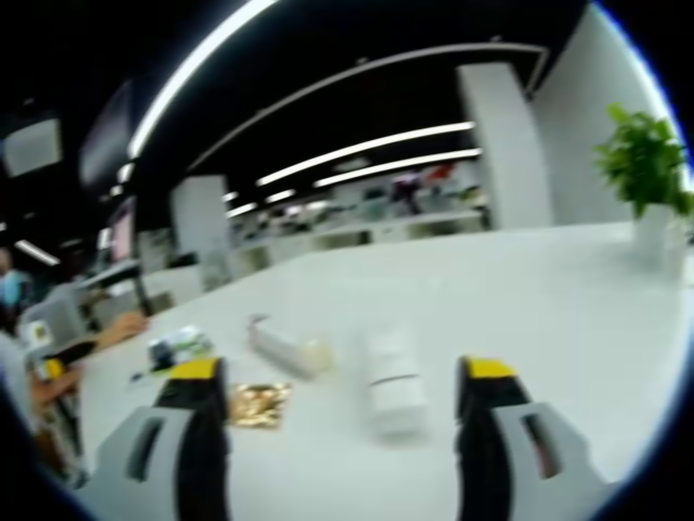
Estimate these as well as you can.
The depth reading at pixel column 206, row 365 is 3.4 in.
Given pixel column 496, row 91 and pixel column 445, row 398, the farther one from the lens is pixel column 496, row 91.
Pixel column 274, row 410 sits 6.7 in from the camera.
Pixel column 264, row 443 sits 5.2 in from the camera.
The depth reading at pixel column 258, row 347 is 11.4 in.
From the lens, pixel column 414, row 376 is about 6.0 in away.
